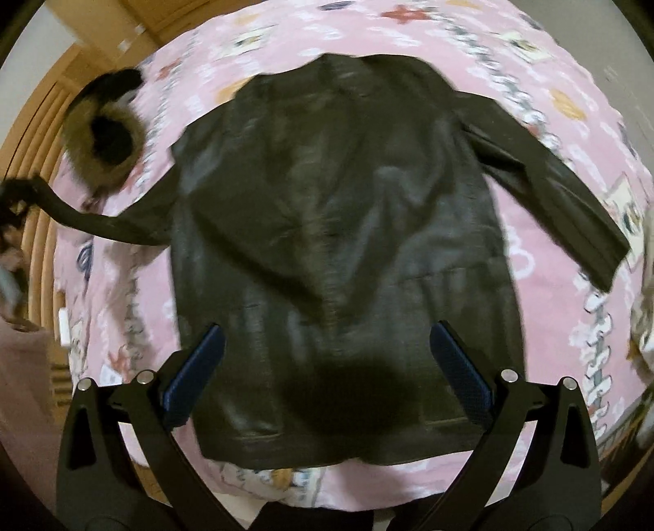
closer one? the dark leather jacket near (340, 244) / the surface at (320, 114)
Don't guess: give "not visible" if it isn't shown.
The dark leather jacket near (340, 244) is closer.
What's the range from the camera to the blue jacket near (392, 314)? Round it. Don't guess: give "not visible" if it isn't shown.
not visible
